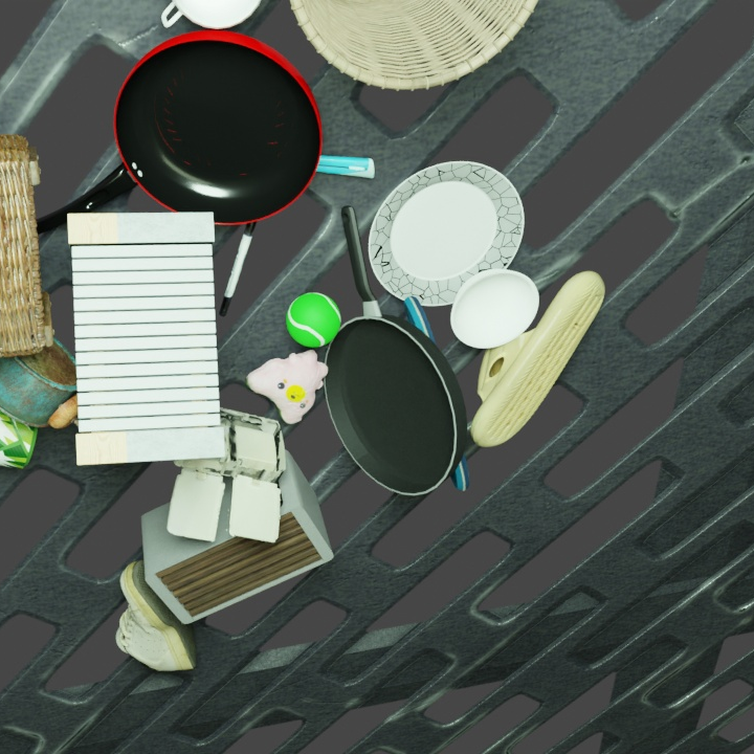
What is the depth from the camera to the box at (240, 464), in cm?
120.0
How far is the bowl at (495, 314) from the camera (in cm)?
117.3
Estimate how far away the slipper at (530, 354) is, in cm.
123.6
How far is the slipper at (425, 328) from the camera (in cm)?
122.1
